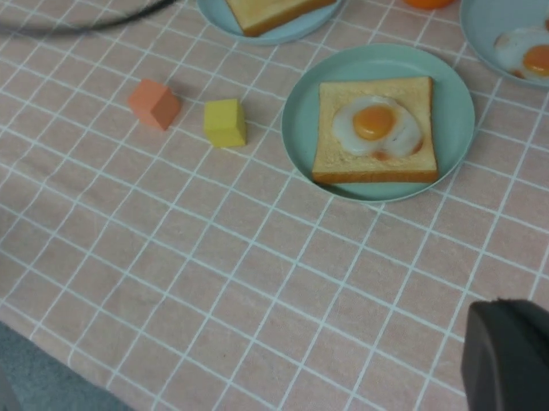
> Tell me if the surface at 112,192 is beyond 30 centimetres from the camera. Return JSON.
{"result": true}
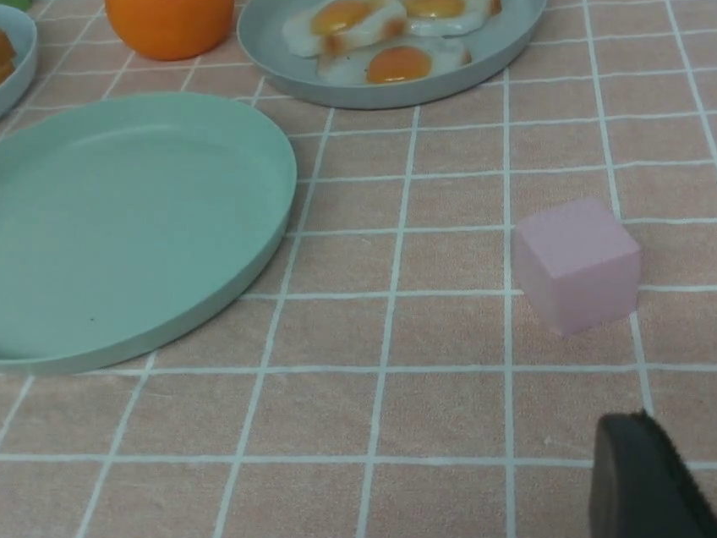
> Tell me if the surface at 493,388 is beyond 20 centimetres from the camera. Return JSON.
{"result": true}
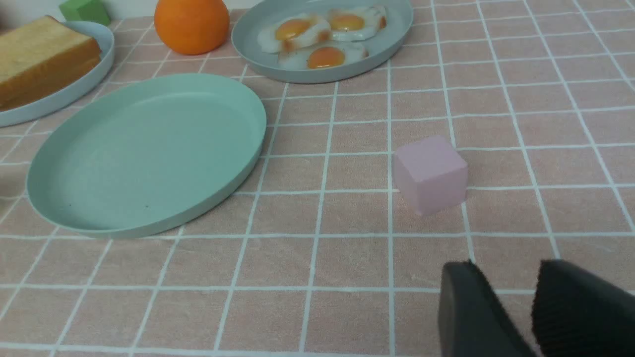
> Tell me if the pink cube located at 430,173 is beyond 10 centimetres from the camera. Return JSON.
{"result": true}
